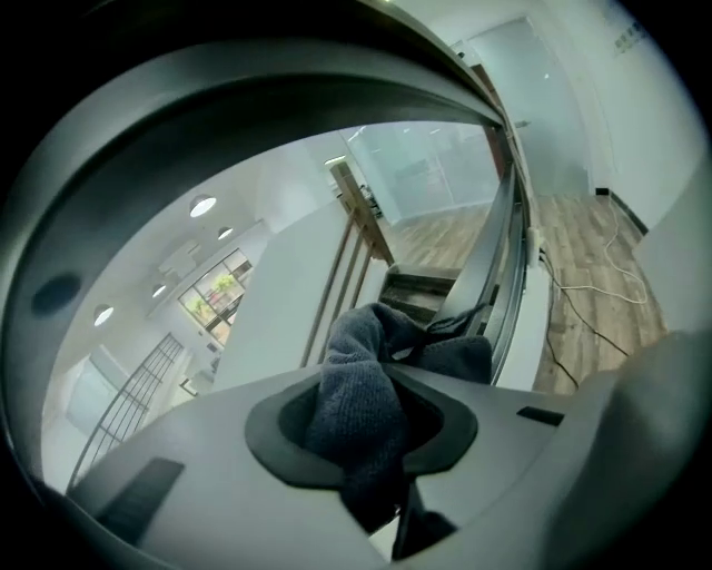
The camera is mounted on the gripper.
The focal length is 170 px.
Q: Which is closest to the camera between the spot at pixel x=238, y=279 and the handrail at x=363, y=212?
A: handrail at x=363, y=212
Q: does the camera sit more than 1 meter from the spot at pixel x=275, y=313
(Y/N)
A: Y
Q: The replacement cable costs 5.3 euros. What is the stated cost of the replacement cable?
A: The replacement cable costs 5.3 euros.
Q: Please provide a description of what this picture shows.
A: A wide-angle view shows a dark blue-grey cloth hanging through an opening in a grey surface, with a staircase, railings, a wood-look floor and a bright white interior beyond.
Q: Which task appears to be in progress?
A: A dark piece of fabric appears to be being handled at an opening in a grey surface.
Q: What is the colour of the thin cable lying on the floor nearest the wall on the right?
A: White
